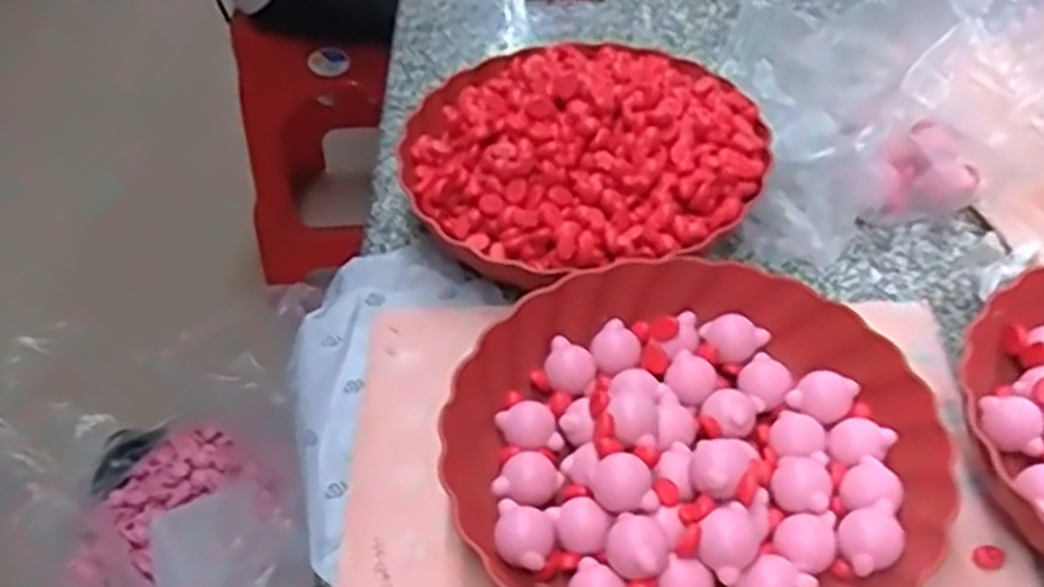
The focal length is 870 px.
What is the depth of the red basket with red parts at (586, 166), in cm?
58.2
